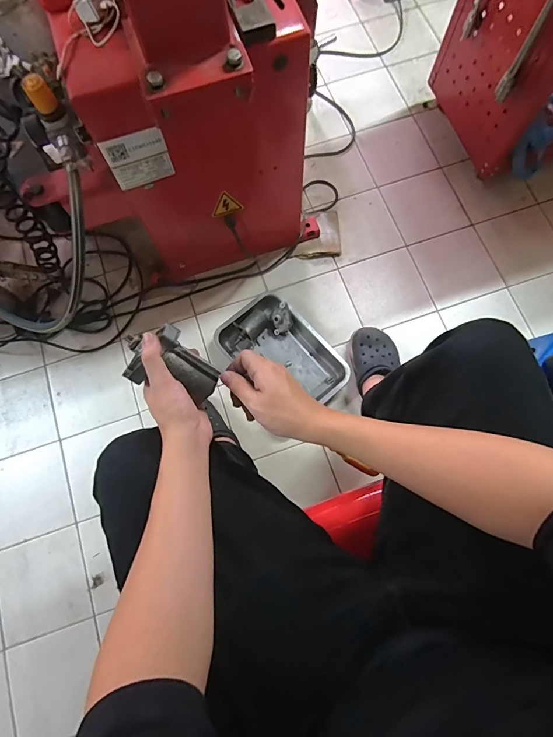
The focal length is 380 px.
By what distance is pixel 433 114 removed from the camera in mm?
1158

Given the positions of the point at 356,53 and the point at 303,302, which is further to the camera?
the point at 356,53

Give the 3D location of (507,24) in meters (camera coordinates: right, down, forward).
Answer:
(0.498, -0.742, 0.815)

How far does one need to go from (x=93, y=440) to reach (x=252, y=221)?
689 mm

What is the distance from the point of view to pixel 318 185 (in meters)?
1.112

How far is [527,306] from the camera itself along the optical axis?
1.010 meters

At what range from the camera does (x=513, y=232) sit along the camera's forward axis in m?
1.075

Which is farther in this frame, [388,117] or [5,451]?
[388,117]

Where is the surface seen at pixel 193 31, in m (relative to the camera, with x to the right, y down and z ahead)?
(-0.106, -0.428, 0.481)

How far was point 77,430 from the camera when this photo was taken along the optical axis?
37.15 inches

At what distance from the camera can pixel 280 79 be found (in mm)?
614

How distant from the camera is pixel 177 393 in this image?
383 millimetres

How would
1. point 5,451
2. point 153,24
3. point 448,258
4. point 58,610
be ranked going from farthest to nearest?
point 448,258
point 5,451
point 58,610
point 153,24

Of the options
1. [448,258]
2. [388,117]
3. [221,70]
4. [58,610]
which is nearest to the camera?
[221,70]

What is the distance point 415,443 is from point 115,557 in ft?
1.057

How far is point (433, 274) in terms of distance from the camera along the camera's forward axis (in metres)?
1.042

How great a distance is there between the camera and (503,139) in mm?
937

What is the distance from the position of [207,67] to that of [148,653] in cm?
65.9

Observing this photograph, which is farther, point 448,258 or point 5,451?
point 448,258

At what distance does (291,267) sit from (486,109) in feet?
2.027

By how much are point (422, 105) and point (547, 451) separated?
1252mm

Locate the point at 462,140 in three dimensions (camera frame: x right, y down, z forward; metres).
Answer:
(0.525, -0.645, 1.069)

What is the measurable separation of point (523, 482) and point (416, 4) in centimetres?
169.4
